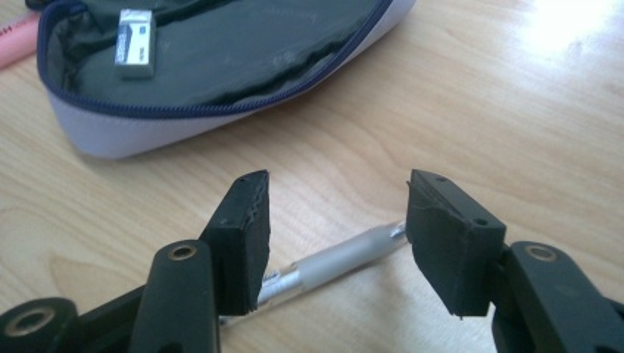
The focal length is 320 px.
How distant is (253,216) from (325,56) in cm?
11.8

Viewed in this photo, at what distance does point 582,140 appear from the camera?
0.156 meters

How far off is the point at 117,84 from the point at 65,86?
2.3 cm

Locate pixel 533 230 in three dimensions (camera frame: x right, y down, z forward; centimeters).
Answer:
(9.4, 2.3, 13.4)

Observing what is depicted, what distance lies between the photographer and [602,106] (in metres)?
0.166

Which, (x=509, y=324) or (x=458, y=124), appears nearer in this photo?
(x=509, y=324)

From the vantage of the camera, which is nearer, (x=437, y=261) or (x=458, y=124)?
(x=437, y=261)

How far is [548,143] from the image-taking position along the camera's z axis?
0.512 feet

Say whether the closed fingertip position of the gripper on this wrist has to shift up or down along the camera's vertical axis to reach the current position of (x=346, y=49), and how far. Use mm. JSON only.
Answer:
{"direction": "up", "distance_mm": 66}

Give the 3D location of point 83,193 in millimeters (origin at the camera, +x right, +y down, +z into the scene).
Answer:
(-109, 8, 152)

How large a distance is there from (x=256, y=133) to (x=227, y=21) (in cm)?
9.1

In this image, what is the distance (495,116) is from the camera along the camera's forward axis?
0.545 ft

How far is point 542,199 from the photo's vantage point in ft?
0.461

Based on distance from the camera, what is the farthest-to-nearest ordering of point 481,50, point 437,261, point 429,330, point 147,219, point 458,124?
point 481,50 → point 458,124 → point 147,219 → point 429,330 → point 437,261

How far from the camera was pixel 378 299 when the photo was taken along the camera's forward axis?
121 millimetres

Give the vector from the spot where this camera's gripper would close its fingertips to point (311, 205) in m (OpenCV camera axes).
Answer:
(-0.009, 0.007, 0.031)

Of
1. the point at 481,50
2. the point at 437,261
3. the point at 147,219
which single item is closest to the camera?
the point at 437,261

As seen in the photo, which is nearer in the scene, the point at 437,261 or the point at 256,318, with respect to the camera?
the point at 437,261

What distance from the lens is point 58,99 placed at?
0.424 ft

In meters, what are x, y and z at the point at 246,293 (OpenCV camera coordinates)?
(-0.015, 0.027, 0.074)

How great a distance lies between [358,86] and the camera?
182 millimetres

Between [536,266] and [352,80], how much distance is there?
0.145 metres

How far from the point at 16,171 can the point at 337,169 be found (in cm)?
16.1

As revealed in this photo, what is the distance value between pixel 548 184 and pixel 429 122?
2.37 inches

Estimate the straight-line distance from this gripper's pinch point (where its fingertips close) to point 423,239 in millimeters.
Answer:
33

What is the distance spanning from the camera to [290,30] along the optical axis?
19.4cm

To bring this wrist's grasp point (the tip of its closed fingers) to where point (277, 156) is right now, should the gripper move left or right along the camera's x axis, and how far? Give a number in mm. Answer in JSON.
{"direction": "left", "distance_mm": 26}
